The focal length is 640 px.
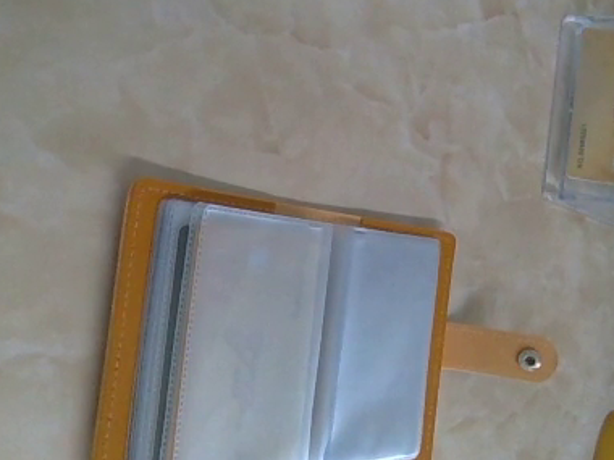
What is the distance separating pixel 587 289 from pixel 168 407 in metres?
0.291

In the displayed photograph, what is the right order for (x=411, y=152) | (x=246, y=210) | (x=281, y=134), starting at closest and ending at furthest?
(x=246, y=210)
(x=281, y=134)
(x=411, y=152)

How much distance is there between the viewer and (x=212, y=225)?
0.655ft

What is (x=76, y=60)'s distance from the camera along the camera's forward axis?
0.181 m

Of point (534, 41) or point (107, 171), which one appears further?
point (534, 41)

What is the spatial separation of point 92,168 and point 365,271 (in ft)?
0.374

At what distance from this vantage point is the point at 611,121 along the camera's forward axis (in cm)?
35.3

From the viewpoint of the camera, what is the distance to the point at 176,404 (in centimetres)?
19.4

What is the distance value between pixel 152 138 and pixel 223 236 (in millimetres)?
38

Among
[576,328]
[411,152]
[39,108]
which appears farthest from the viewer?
[576,328]

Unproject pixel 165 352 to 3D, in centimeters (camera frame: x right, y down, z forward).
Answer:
(-4.3, 3.7, 19.2)

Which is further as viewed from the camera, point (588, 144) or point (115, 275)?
point (588, 144)

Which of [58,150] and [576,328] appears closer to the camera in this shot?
[58,150]

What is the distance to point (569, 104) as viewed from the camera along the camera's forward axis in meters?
0.359

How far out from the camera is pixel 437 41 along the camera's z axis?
288mm

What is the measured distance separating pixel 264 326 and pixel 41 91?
0.337 feet

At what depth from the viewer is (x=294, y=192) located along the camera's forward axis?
23.8 centimetres

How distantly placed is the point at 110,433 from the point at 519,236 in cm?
23.6

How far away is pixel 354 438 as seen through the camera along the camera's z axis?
251 millimetres

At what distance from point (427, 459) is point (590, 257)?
184 millimetres

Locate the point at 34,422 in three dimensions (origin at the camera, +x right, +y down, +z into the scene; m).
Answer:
(-0.078, 0.055, 0.178)

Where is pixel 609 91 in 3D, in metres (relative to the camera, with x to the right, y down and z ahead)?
(0.166, -0.077, 0.355)

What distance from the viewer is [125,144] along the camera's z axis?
0.629 ft
